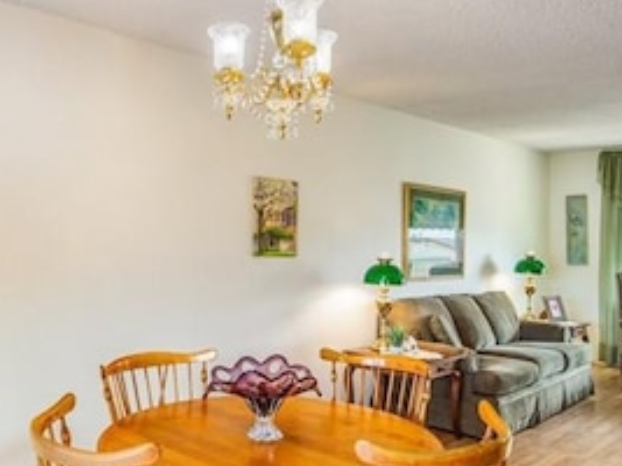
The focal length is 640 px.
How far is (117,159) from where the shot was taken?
10.7 feet

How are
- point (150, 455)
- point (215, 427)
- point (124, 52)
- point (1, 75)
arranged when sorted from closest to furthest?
point (150, 455) < point (215, 427) < point (1, 75) < point (124, 52)

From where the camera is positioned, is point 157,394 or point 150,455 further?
point 157,394

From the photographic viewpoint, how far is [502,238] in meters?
6.94

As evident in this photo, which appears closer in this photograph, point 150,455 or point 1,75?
point 150,455

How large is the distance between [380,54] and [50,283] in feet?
7.40

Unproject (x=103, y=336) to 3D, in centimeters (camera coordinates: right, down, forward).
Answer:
(-107, 54, 314)

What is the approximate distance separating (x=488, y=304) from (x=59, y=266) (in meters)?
4.18

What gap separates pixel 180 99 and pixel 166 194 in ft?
1.81

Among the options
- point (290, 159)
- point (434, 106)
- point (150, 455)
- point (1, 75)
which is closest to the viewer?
point (150, 455)

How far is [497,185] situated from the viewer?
686 centimetres

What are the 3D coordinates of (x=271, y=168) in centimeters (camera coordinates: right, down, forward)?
(-28, -39, 417)

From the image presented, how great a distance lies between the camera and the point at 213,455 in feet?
5.78

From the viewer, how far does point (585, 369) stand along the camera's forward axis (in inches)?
233

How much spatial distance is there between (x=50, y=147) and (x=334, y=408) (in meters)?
1.82

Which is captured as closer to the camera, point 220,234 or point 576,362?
point 220,234

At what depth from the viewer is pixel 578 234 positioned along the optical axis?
7.57 meters

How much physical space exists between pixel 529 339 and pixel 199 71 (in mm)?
4087

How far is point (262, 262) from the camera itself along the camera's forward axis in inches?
161

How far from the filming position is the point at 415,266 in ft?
18.5

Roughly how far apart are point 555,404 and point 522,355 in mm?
488

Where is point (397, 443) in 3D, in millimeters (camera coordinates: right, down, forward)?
(253, 647, 1923)

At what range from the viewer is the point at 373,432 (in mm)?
2028
